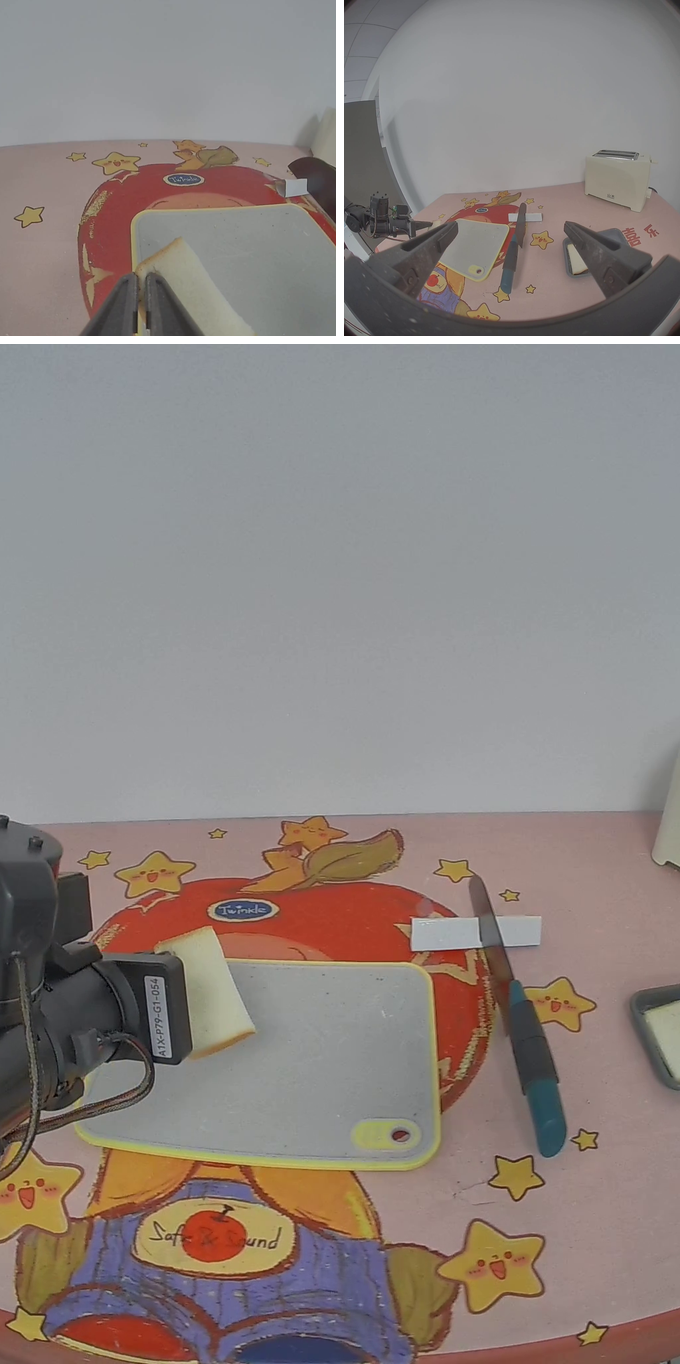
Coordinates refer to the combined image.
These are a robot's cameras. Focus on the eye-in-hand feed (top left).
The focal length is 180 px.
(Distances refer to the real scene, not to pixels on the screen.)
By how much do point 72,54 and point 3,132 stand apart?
9.53 inches

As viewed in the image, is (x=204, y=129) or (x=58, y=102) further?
(x=204, y=129)

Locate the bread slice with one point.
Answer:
(203, 306)

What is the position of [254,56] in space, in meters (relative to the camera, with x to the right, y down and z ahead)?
(0.233, -0.288, 0.426)

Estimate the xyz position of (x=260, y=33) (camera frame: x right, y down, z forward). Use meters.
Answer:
(0.251, -0.349, 0.404)

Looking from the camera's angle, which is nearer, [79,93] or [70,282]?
[70,282]

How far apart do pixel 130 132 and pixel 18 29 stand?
348mm

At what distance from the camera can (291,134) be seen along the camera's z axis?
1.839ft

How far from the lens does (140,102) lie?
0.40m

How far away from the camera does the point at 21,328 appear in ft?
0.32

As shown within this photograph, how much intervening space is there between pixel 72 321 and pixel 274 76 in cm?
65.8

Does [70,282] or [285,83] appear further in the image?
[285,83]

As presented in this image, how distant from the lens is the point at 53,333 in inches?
4.25

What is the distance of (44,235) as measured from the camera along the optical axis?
213 mm

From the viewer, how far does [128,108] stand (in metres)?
0.40

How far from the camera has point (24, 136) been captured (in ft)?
1.13

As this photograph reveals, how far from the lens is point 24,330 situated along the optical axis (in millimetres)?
98

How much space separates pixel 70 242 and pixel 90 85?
1.033 feet
